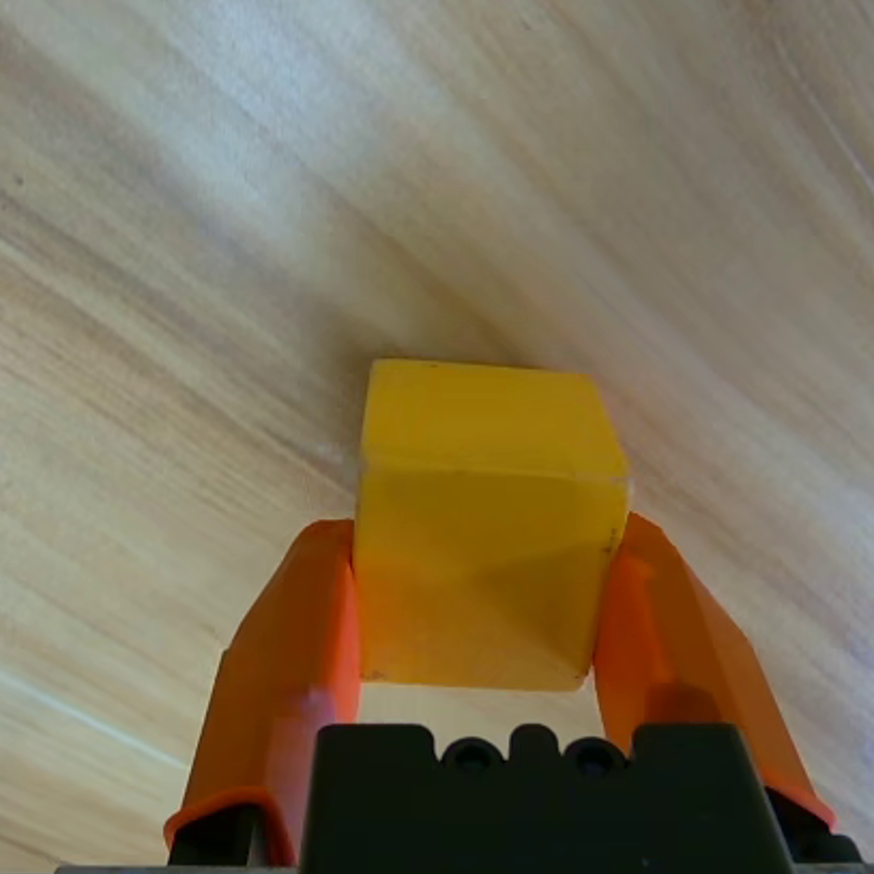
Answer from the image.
narrower than 0.02 m, the yellow cube at x=492, y=499? Reply YES or NO.

NO

Give me the depth of the yellow cube at x=492, y=499. (Unit: meters)

0.120

